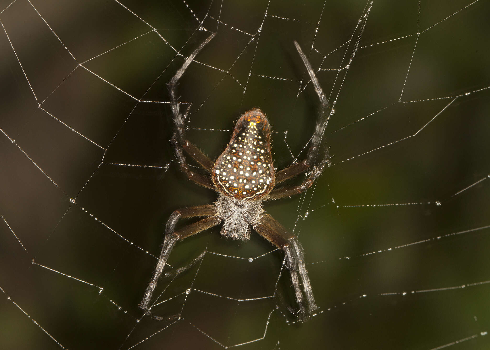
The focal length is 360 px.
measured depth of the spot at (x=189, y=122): 43 millimetres
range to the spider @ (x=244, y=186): 42 millimetres
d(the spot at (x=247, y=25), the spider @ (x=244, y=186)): 18 millimetres
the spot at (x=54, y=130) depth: 41 millimetres
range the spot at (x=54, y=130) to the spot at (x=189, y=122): 15 millimetres
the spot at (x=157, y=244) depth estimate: 47 millimetres
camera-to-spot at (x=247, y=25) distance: 41 millimetres
